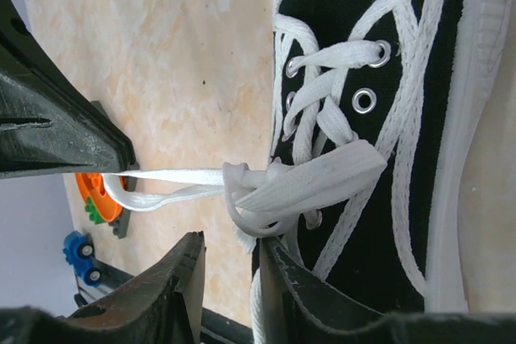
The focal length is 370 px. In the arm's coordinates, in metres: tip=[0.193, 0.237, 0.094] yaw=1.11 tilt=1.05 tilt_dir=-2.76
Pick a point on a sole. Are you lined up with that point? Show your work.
Sole: at (474, 36)
Spot straight below the gripper: (353, 204)
Offset right in the picture ≈ 0.061 m
Offset up in the picture ≈ 0.076 m
Picture right, in the arm's axes = (cos(yaw), sin(yaw)) = (cos(1.11), sin(1.11)) = (0.445, 0.896)
Picture up, in the arm's axes = (-sin(yaw), cos(yaw)) = (-0.896, 0.445)
Move = offset right × picture right + offset up × picture up = 0.061 × (0.445, 0.896) + 0.076 × (-0.896, 0.445) = (-0.041, 0.088) m
Target = tip + move = (0.193, 0.237) + (-0.041, 0.088) = (0.152, 0.325) m
Distance to move = √((-0.041)² + 0.088²) = 0.097 m
Lined up (within 0.02 m)? 0.097 ≥ 0.02, so no
